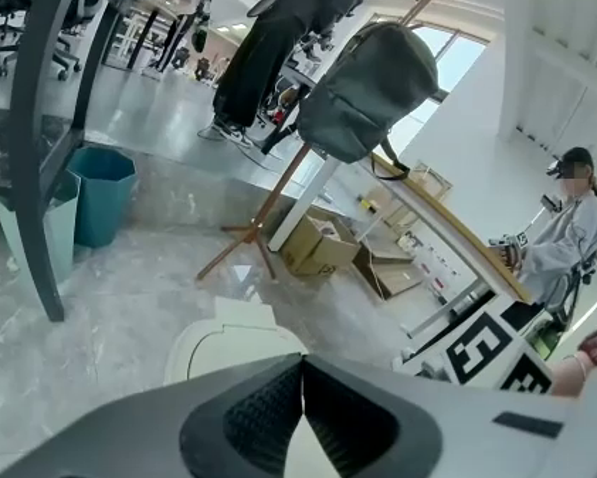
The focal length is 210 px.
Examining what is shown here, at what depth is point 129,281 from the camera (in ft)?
2.021

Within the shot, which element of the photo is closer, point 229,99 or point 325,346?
point 325,346

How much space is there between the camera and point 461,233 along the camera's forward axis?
62.9 cm

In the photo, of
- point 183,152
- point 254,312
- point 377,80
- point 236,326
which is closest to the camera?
point 236,326

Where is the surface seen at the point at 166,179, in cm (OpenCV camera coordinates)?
(-54.0, -24.9, 79.1)

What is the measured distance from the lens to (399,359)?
116.2 cm

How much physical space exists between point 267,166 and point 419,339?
1863 millimetres

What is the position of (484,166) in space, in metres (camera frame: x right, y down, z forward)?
(3.015, -1.215, 2.769)

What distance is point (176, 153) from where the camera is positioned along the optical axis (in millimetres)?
820

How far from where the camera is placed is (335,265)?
4.485 feet

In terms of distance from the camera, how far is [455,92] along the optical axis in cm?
305.2

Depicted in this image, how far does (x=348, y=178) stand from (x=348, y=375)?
4289 mm

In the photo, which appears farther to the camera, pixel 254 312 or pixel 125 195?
pixel 125 195

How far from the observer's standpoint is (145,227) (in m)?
0.826

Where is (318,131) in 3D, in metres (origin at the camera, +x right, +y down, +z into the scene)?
(0.058, -0.319, 0.597)

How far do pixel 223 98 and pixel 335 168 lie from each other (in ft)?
3.488

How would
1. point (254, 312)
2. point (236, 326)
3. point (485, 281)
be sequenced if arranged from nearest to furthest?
point (236, 326) → point (254, 312) → point (485, 281)

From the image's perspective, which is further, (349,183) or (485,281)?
(349,183)

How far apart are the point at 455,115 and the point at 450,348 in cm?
461.1

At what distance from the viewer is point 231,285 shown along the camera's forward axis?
2.942 ft

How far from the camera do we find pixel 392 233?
3.336 m

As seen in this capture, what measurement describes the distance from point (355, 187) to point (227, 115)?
296.1 cm

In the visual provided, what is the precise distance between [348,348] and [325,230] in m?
0.789
